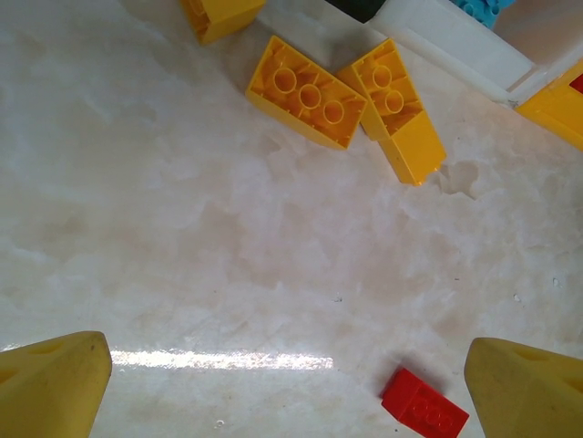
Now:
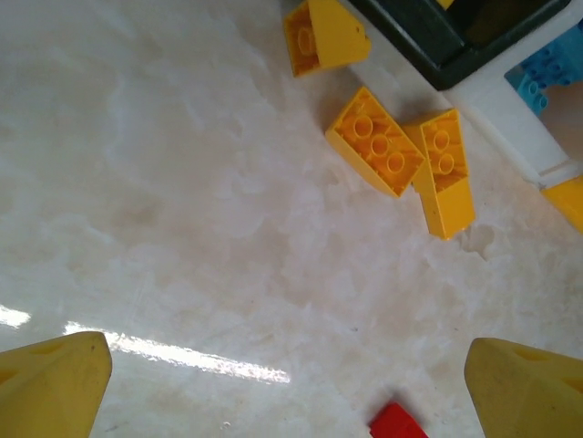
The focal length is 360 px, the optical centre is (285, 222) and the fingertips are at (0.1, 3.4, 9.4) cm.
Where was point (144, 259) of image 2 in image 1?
[84, 270]
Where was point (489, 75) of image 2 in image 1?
out of view
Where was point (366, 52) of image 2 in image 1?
out of view
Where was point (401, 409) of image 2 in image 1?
[411, 374]
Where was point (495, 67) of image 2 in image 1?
out of view
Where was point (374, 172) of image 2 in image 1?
[310, 126]
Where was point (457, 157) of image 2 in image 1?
[406, 91]
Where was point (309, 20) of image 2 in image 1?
out of view
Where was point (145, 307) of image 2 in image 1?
[98, 319]
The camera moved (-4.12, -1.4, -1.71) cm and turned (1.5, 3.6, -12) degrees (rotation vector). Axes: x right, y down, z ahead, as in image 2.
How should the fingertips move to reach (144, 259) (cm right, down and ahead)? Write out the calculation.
Match in image 1: (84, 270)
Lens distortion: small
With the camera's turn undone = (84, 270) rotated by (-1.5, -3.6, 12) degrees = (46, 235)
Parallax in x = 46 - 144 = -98 px
Pixels from centre = 46 - 285 = -239 px
Depth = (focal length * move right - pixels from centre * move ahead) / parallax = (360 * (-4.12) - (-239) * (-1.71)) / (-98) = (-1483.2 - 408.69) / (-98) = -1891.89 / (-98) = 19.3 cm
Right of the camera = (x - centre x) * depth / focal length = (144 - 285) * 19.3 / 360 = -7.6 cm
Down from the camera = (y - centre y) * depth / focal length = (259 - 222) * 19.3 / 360 = 2.0 cm
From the fingertips = (right, down, depth) - fingertips = (-7.6, 2.0, 19.3) - (0.1, 3.4, 9.4) = (-7.7, -1.4, 9.9) cm
Between the fingers? no
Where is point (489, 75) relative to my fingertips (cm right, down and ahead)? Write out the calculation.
Match in image 1: out of view, so can't triangulate
Depth: about 19.8 cm
Right of the camera: about 11.4 cm
Down from the camera: about -8.2 cm
From the fingertips = (right, down, depth) - fingertips = (11.4, -8.2, 19.8) - (0.1, 3.4, 9.4) = (11.3, -11.6, 10.4) cm
Between the fingers? no
